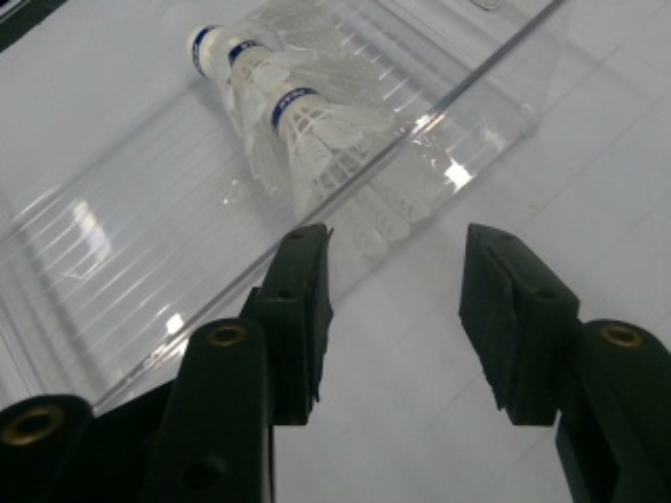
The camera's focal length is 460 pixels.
how far away is the shuttlecocks near <305, 130> from the camera in this shot
Roughly 15.1 cm.
Estimate depth: the surface at <474, 426>.
Roughly 16.6 cm.
how far behind the surface at <634, 372>, depth-wise, is the surface at <416, 436>?
Roughly 11.0 cm.
Quick one: depth of the surface at <15, 55>?
Roughly 29.6 cm.
what is distance between the shuttlecocks near <305, 130> and the surface at <99, 34>
Roughly 20.9 cm.
